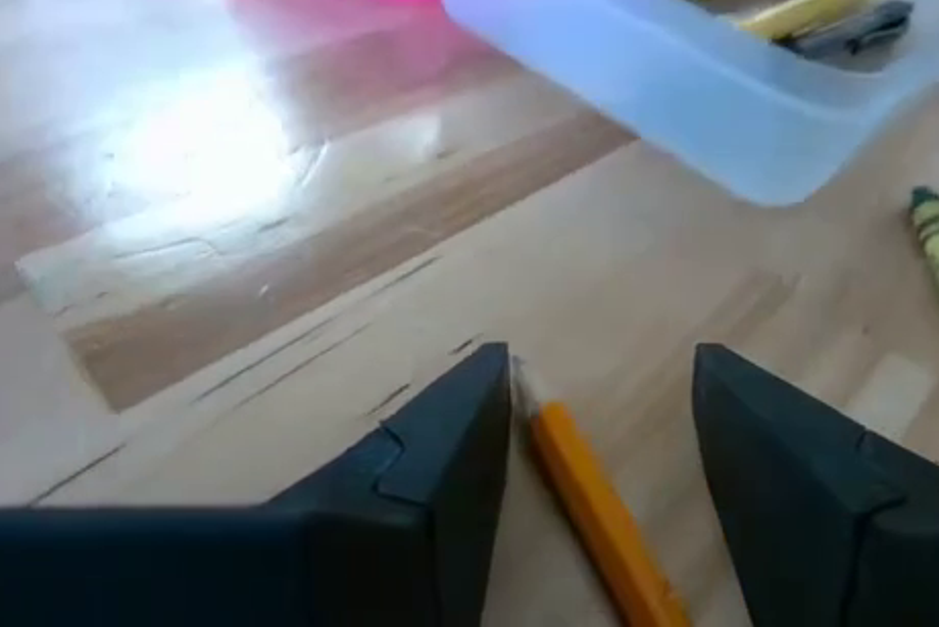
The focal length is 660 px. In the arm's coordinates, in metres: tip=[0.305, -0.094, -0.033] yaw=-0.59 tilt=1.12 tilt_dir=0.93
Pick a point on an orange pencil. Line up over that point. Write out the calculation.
Orange pencil: pixel (627, 546)
Where the gripper would land: (597, 418)
Gap right in the image ≈ 0.002 m
Gap up in the image ≈ -0.025 m
Image right, in the arm's axes = (cos(yaw), sin(yaw)) = (cos(-0.59), sin(-0.59)) = (0.831, -0.556)
Image up, in the arm's axes = (-sin(yaw), cos(yaw)) = (0.556, 0.831)
Move = gap right · image right + gap up · image up = 0.002 · (0.831, -0.556) + (-0.025) · (0.556, 0.831) = (-0.012, -0.022) m
Target = tip + move = (0.305, -0.094) + (-0.012, -0.022) = (0.293, -0.116) m
Distance to move = √((-0.012)² + (-0.022)²) = 0.025 m
Already lined up (within 0.02 m)? 0.025 ≥ 0.02, so no
